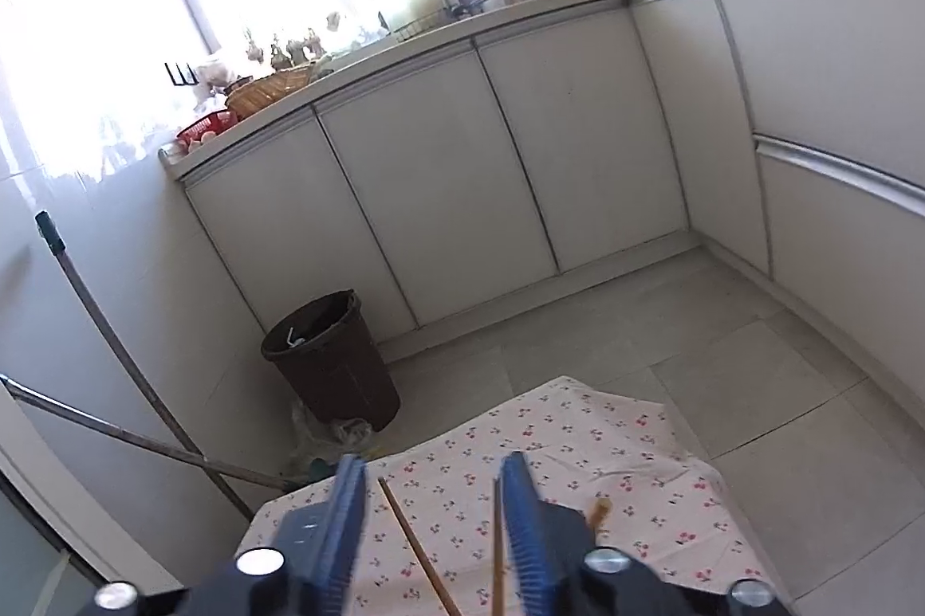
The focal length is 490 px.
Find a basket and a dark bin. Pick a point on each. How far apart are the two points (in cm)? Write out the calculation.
Basket: at (268, 90), depth ≈ 109.2 cm
Dark bin: at (334, 370), depth ≈ 106.1 cm
Gap across the image ≈ 74.5 cm
Depth gap = 109.2 - 106.1 = 3.1 cm
Total distance = √(gap across the image² + depth gap²) = √(74.5² + 3.1²) = 74.6 cm
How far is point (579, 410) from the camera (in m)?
0.563
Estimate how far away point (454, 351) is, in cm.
135.3
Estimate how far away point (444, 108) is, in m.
1.049
